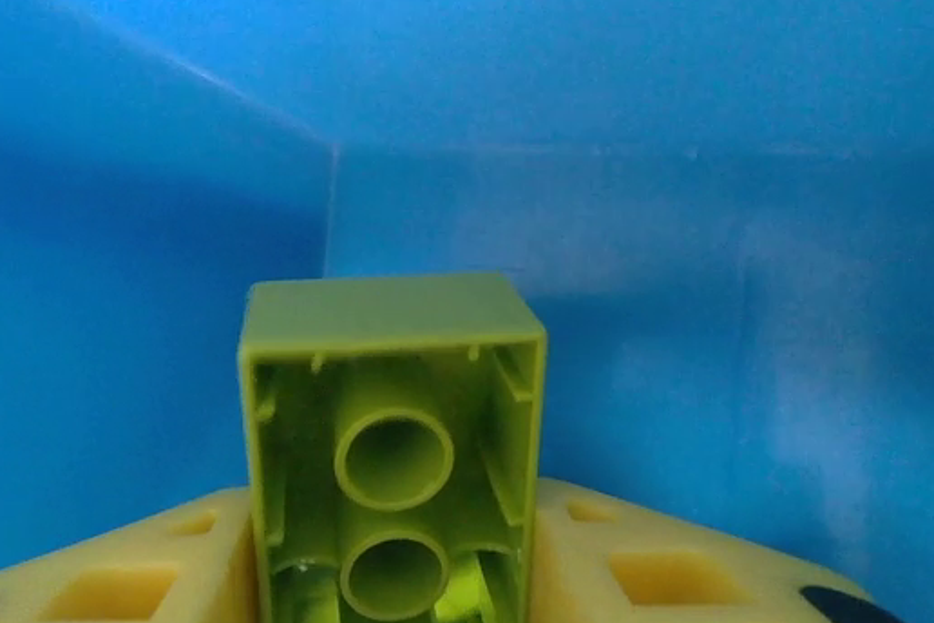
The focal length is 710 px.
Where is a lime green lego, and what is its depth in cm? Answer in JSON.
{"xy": [393, 388], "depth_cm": 7.9}
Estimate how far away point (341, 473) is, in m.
0.077
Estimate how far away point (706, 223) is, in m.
0.127
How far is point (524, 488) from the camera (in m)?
0.080
